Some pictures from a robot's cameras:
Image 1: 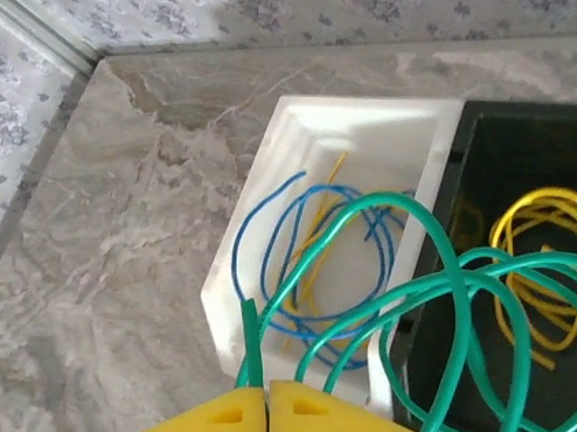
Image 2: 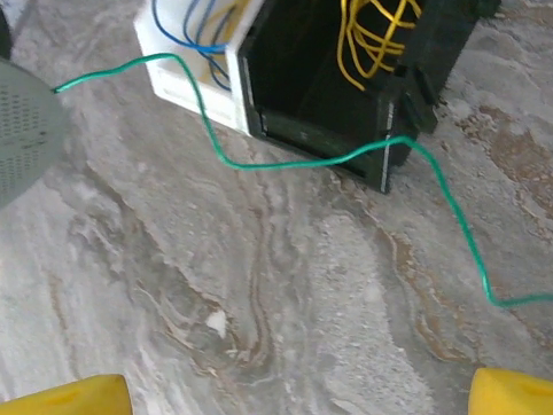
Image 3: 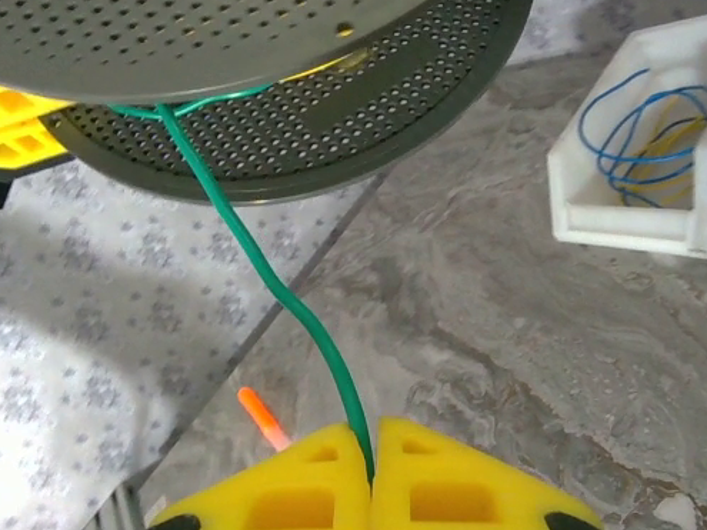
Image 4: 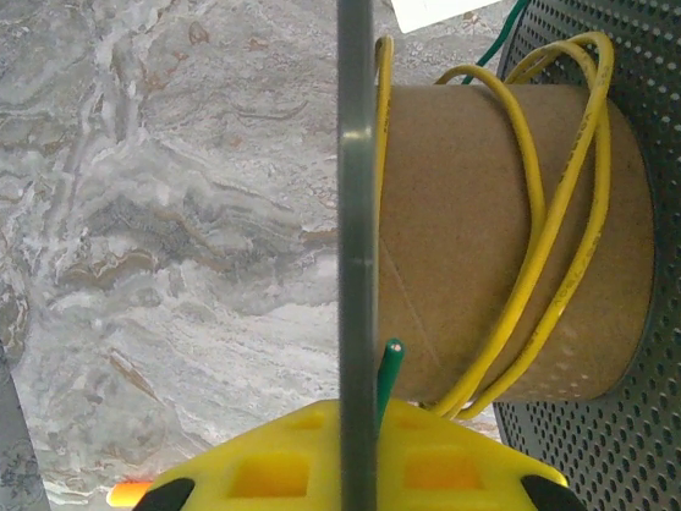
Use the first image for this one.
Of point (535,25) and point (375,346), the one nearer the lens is point (375,346).
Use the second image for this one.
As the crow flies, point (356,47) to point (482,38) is 88 mm.
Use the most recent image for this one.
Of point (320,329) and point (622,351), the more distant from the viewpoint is point (320,329).
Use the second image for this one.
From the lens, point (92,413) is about 79 mm away.
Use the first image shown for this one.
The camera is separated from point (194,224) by 457 mm.
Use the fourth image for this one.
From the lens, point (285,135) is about 307 mm away.
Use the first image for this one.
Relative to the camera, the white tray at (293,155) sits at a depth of 353 mm.
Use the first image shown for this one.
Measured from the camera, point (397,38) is 445 mm away.
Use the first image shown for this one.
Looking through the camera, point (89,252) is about 511 mm away.
